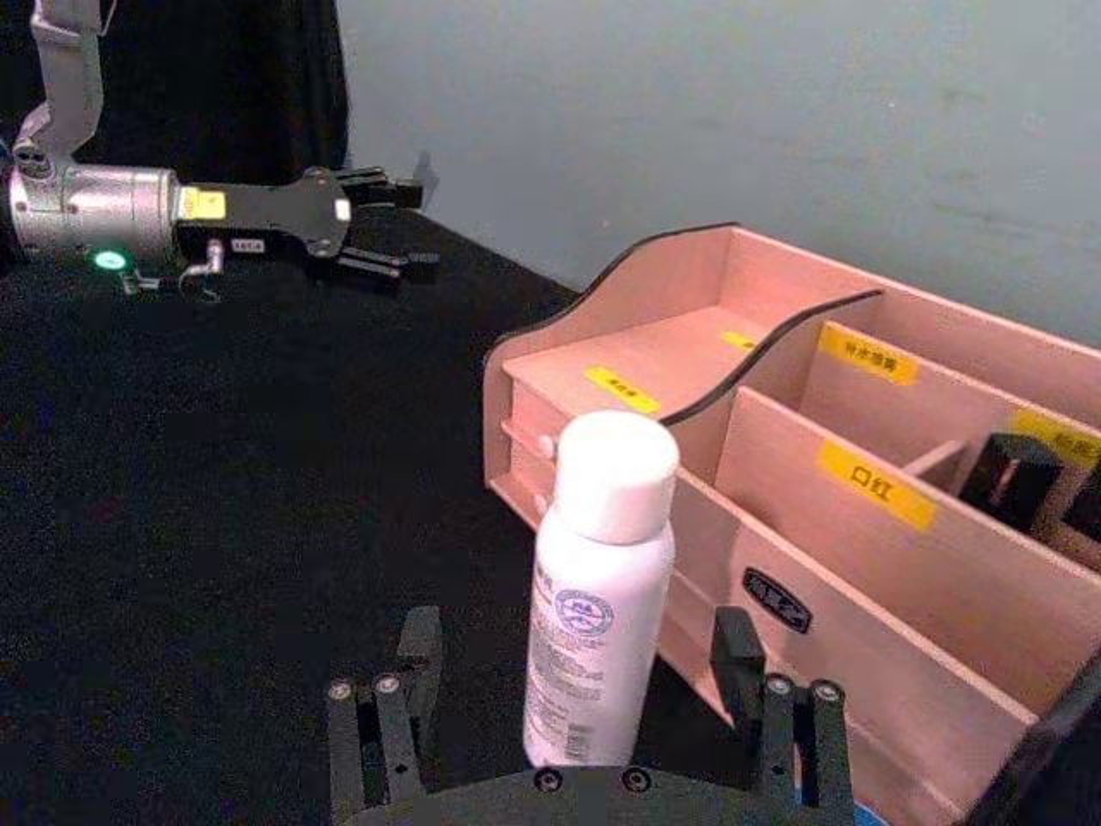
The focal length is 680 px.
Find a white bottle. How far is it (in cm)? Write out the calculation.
Pixel: (606, 534)
Edge pixels: (534, 584), (665, 596)
Size in the image = sqrt((665 - 534)^2 + (596 - 584)^2) = 132 px
Actual size ≈ 4.1 cm
Distance from the camera = focal length * actual size / size in the image = 680 * 4.1 / 132 = 21.1 cm
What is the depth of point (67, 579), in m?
0.332
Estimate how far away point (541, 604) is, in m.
0.219
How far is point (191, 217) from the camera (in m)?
0.386
